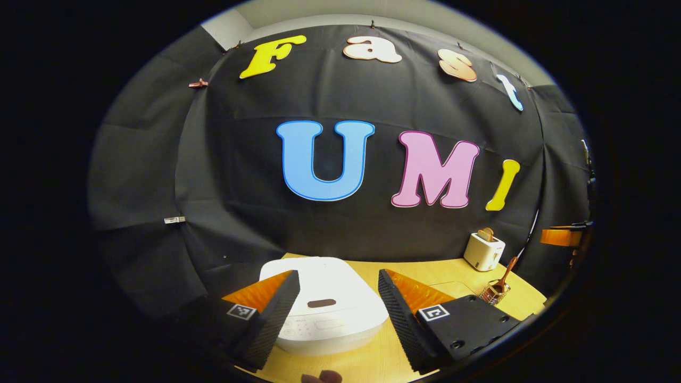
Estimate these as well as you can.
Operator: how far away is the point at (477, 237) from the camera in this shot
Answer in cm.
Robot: 56.4
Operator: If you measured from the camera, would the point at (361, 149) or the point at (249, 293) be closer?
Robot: point at (249, 293)
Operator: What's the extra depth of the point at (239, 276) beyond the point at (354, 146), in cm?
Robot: 14.1
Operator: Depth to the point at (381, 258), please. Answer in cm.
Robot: 70.8
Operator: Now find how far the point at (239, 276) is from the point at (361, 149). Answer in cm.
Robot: 89.4
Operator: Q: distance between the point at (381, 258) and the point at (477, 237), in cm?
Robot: 47.2
